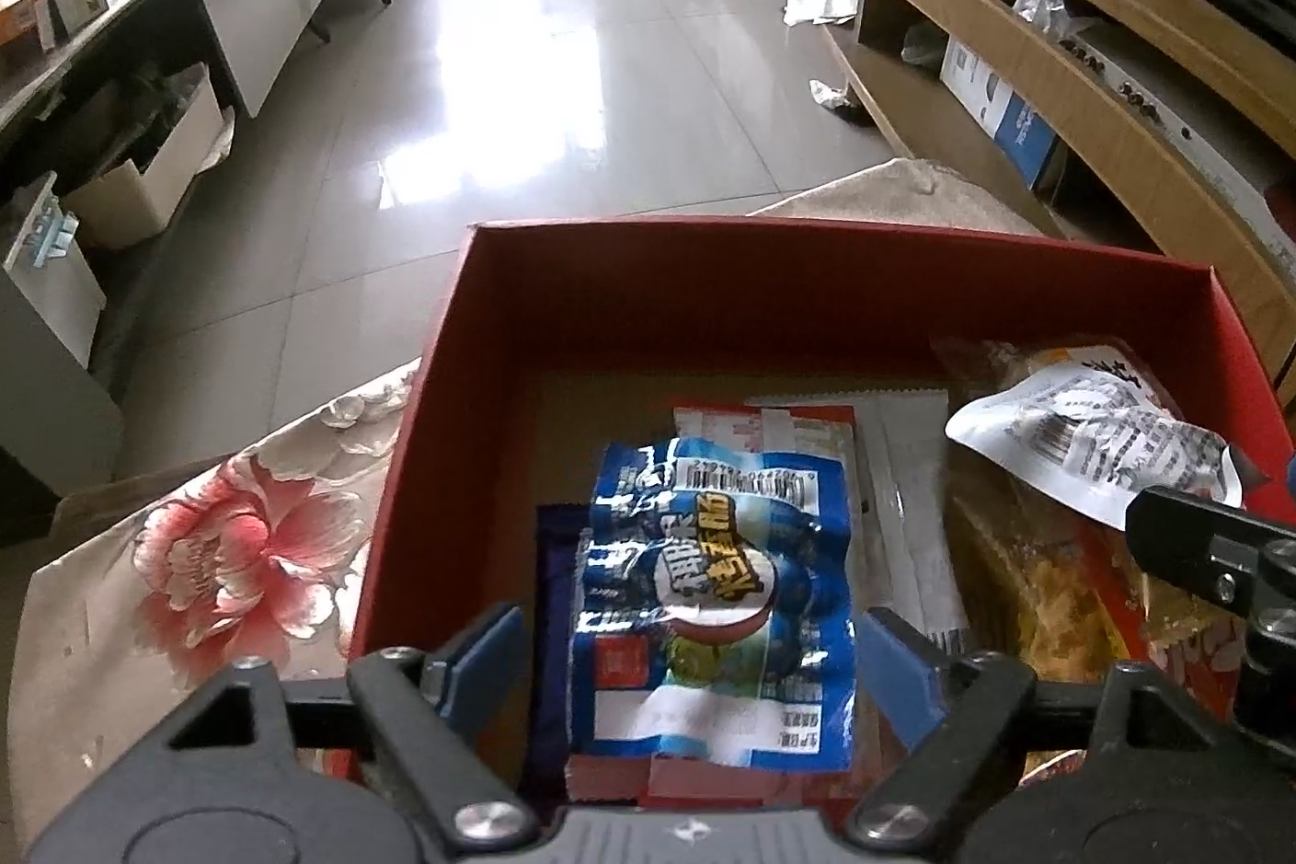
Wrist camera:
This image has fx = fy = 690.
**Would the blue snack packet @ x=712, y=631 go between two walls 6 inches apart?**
yes

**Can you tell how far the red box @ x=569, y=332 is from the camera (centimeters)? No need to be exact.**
approximately 24 centimeters

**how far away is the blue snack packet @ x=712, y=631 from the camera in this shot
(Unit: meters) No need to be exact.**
approximately 0.15 meters

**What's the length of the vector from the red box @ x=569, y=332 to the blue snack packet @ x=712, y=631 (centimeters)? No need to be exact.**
approximately 13 centimeters

